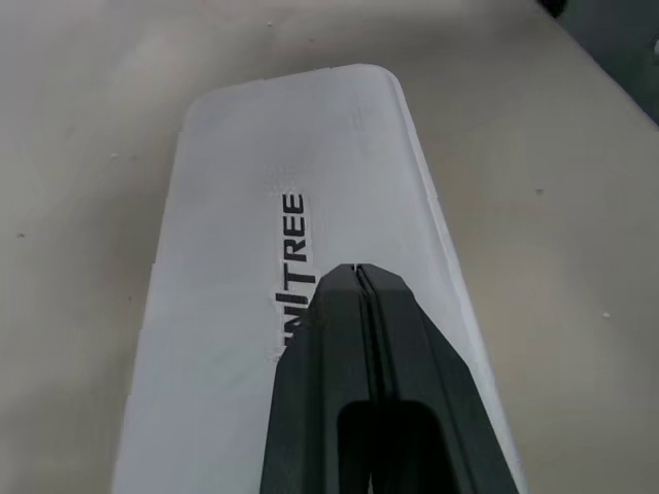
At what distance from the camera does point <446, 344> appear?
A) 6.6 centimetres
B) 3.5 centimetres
A)

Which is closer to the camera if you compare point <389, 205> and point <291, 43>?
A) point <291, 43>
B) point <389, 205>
B)

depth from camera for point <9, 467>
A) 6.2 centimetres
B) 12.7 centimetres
B)

